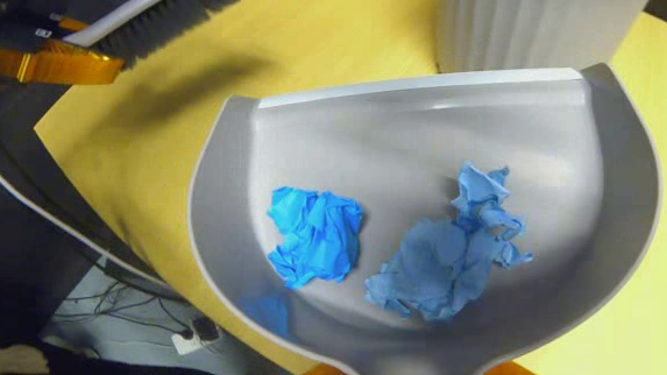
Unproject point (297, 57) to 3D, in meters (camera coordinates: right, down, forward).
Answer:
(-0.048, -0.173, 0.419)

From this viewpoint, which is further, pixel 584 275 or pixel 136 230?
pixel 136 230

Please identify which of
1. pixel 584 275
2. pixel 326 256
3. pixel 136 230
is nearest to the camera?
pixel 584 275

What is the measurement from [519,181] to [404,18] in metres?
0.359

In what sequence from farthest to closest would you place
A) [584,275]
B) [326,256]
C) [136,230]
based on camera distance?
[136,230]
[326,256]
[584,275]

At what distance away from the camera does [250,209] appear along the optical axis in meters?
0.194

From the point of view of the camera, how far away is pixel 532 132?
160 mm

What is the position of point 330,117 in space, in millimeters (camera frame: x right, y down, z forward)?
(-3, -43, 198)

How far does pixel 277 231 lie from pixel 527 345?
0.423 ft

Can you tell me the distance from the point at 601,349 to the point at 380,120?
244mm

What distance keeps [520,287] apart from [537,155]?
0.234 ft

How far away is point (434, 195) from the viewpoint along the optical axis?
0.168 m

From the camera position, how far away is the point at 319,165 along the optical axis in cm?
19.2

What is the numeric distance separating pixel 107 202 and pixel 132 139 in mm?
94

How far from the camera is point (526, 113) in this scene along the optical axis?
0.538 ft

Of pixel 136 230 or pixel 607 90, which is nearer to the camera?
pixel 607 90

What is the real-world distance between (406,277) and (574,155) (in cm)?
10.4

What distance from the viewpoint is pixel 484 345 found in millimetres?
114

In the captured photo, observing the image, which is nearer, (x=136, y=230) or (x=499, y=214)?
(x=499, y=214)

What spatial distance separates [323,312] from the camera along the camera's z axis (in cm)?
15.8

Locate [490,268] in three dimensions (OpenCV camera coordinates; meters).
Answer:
(0.066, 0.040, 0.146)

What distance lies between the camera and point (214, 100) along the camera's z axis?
41.1 centimetres

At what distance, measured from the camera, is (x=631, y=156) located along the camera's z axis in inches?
4.86
